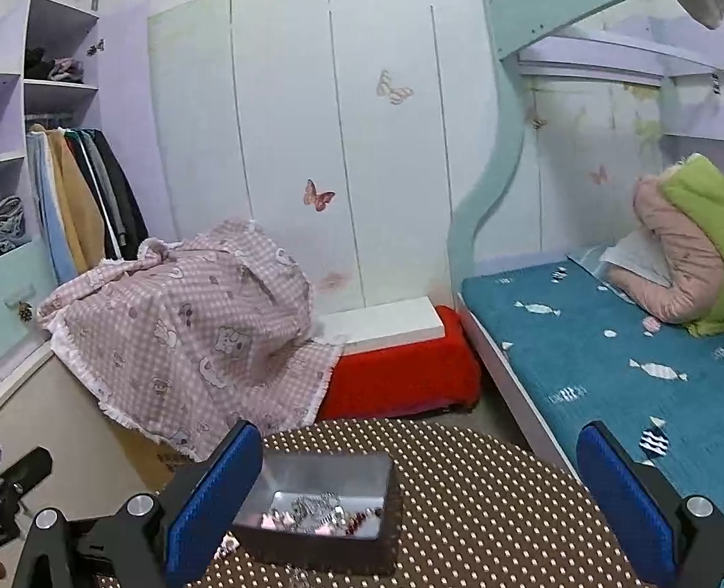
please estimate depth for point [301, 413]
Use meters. ~1.23 m
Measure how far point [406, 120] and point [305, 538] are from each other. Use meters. ~1.44 m
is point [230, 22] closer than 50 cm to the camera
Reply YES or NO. NO
